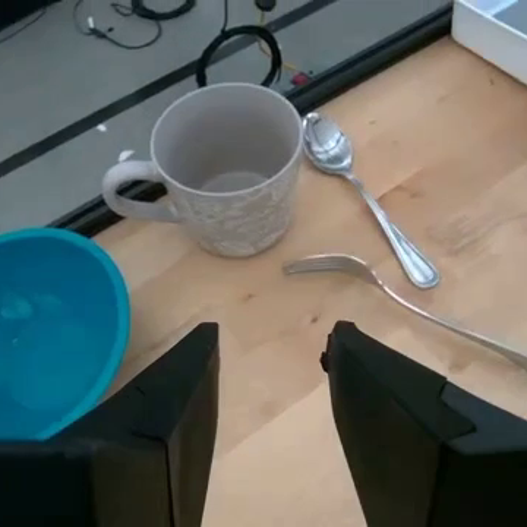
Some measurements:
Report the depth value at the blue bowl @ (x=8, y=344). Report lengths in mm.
About 342 millimeters from the camera.
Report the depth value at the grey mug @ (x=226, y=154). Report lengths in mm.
About 380 millimeters from the camera.
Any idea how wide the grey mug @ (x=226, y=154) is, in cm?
It's about 10.5 centimeters across.
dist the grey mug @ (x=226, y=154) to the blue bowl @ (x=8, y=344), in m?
About 0.219 meters apart.
